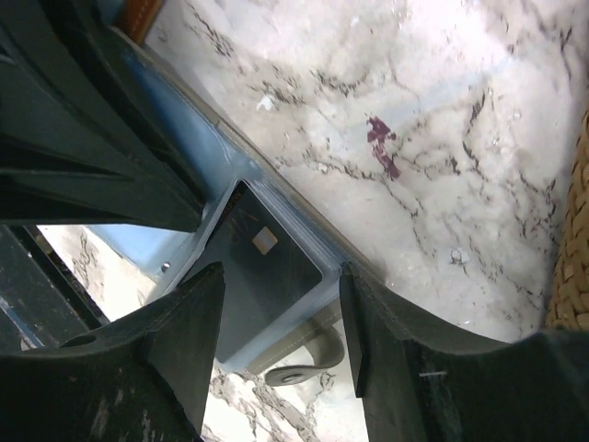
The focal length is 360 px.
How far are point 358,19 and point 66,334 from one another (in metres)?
0.28

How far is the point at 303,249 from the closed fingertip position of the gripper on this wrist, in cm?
1.2

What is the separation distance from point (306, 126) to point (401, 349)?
101mm

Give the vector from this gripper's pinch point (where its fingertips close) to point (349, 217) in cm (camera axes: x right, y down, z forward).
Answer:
(2.8, -2.2, 0.7)

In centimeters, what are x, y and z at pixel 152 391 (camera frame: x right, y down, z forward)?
(-3.1, 3.6, 7.7)

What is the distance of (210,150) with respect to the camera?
155mm

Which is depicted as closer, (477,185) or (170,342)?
(170,342)

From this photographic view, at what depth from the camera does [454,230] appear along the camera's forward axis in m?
0.14

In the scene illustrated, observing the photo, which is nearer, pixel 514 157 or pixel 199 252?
pixel 514 157

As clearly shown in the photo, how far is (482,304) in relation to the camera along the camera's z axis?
0.15 metres

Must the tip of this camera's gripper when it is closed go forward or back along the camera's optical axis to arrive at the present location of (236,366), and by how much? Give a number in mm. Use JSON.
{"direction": "forward", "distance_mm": 41}

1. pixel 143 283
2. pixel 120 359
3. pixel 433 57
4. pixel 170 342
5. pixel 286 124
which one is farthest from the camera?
pixel 143 283

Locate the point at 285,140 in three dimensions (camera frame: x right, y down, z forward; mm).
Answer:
(-5, -35, 151)

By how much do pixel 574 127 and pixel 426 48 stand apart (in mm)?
56

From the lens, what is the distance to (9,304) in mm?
266

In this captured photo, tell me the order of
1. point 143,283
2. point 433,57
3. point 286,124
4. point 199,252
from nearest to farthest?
point 433,57 < point 286,124 < point 199,252 < point 143,283

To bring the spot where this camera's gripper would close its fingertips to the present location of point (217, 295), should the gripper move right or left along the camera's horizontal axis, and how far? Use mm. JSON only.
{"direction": "left", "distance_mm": 24}

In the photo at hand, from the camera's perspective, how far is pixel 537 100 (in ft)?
0.39

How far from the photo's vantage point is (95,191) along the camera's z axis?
0.445 feet

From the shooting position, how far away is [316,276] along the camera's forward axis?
0.15m

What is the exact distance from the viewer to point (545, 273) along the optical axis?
0.458ft

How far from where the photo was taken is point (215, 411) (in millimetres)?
242

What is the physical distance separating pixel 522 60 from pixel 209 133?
0.12 m

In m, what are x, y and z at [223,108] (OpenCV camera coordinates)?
(-0.032, -0.049, 0.153)

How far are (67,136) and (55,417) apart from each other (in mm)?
96

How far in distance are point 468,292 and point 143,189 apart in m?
0.14
